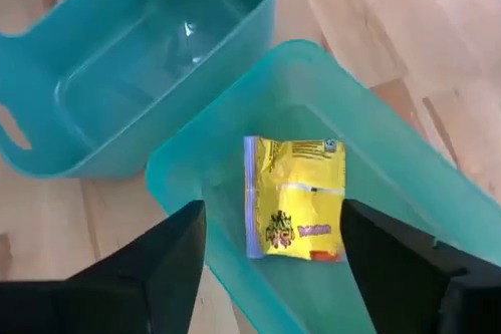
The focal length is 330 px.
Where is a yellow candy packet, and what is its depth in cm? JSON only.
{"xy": [293, 198], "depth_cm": 21.0}
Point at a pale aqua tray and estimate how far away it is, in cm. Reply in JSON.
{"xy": [402, 179], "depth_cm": 20.8}
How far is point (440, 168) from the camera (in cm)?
16.7
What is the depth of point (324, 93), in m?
0.219
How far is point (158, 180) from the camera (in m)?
0.189
